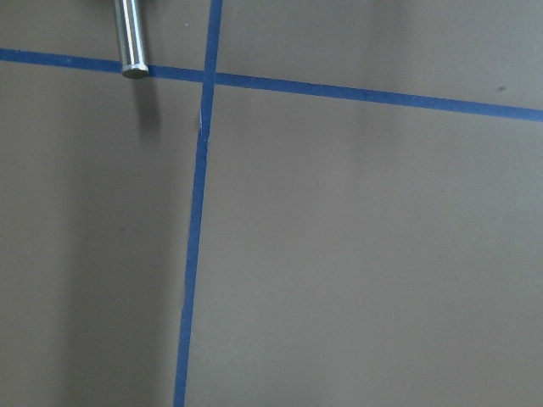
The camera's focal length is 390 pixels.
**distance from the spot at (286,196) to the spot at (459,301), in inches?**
7.4

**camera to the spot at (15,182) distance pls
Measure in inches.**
13.1

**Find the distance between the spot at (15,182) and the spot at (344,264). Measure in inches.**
11.6

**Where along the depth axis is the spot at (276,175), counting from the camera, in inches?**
13.6

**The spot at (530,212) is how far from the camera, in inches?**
14.2

